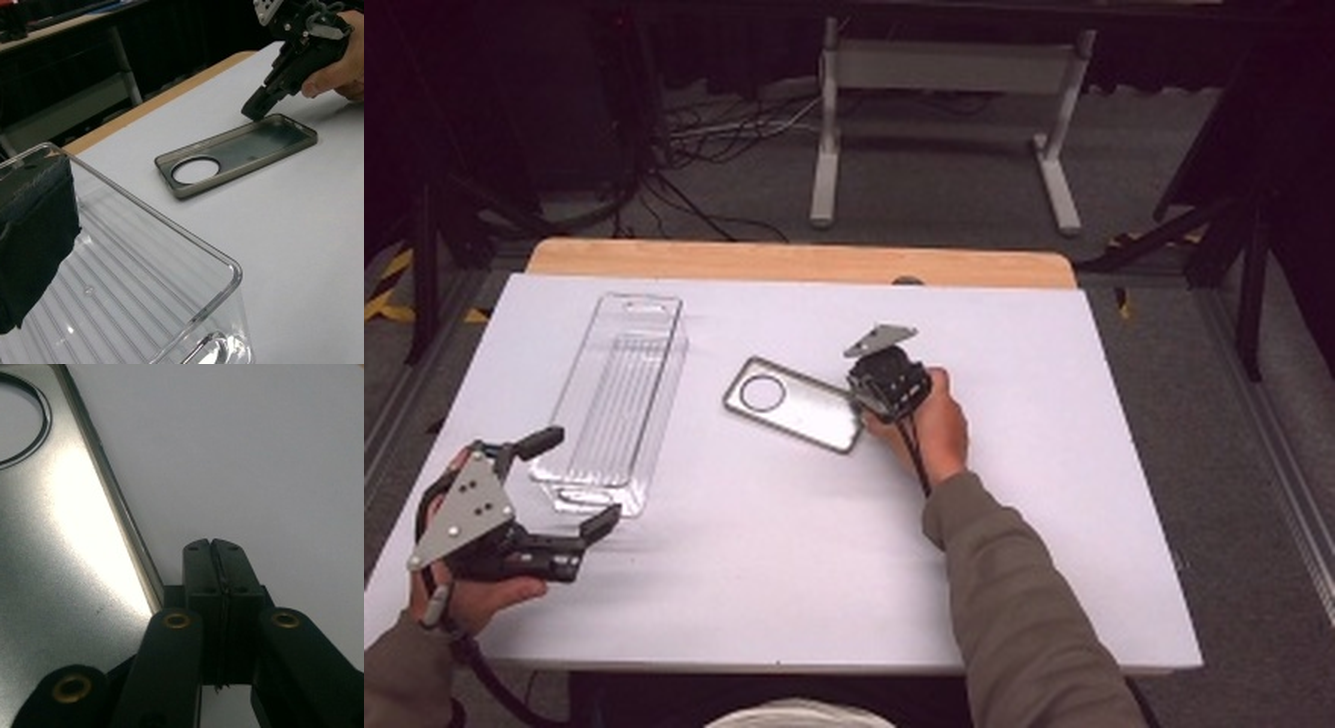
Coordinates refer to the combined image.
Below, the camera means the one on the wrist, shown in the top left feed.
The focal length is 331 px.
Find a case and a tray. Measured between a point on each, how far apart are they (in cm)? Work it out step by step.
Case: pixel (237, 152), depth ≈ 36.6 cm
Tray: pixel (131, 288), depth ≈ 24.2 cm
Difference in the image plane ≈ 14.4 cm
Depth difference = 36.6 − 24.2 = 12.4 cm
Straight-line distance = √(difference in the image plane² + depth difference²) = √(14.4² + 12.4²) = 19.0 cm
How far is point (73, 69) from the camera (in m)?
2.054
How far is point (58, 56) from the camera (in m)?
1.926
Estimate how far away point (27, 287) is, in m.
0.075
